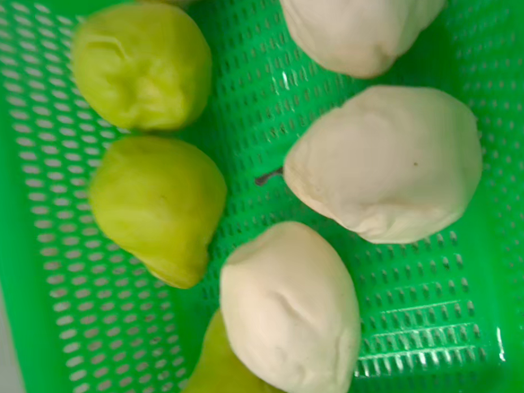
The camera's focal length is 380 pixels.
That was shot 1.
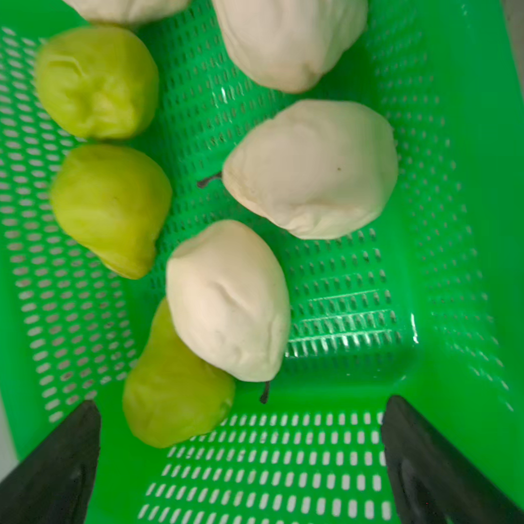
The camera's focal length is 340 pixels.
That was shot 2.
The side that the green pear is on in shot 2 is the left.
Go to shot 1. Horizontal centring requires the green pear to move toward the right.
